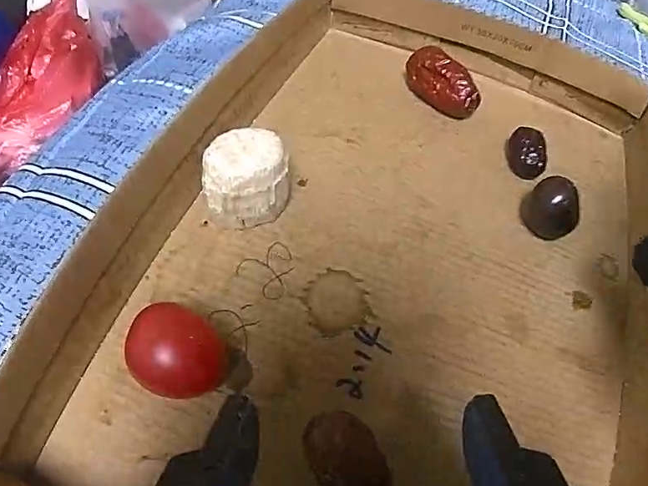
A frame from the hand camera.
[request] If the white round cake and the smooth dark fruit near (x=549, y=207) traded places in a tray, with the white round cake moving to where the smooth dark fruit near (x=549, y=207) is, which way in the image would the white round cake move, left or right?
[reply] right
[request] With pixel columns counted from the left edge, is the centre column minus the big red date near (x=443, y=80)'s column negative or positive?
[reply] negative
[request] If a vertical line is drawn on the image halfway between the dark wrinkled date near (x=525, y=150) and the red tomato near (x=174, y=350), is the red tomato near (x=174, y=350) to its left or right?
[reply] left
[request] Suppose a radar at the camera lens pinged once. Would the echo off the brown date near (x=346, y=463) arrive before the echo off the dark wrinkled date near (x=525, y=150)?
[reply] yes
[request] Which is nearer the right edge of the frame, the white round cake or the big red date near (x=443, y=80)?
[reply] the big red date
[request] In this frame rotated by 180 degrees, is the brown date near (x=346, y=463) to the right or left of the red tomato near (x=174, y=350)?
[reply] left
